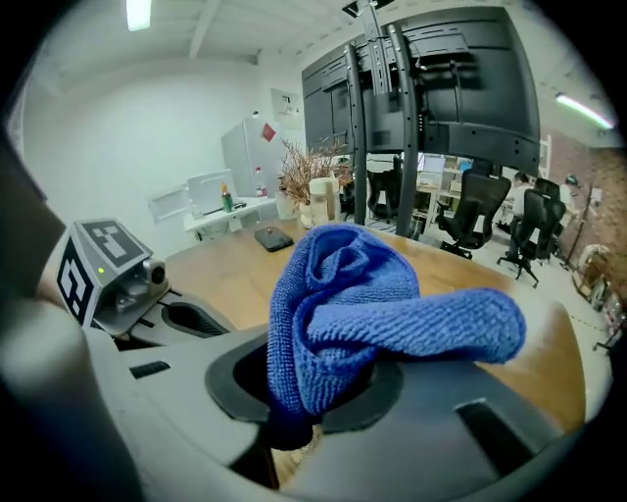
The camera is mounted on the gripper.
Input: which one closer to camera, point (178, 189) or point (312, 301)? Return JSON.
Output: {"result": "point (312, 301)"}
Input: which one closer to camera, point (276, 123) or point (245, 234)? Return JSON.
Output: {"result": "point (245, 234)"}
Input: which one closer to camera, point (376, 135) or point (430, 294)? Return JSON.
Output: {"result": "point (430, 294)"}
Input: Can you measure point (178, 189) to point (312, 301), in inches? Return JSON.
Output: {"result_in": 59}
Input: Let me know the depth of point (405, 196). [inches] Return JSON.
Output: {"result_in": 18}
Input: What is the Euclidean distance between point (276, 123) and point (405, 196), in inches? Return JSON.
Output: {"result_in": 61}
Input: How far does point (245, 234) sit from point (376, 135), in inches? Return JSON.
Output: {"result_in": 26}
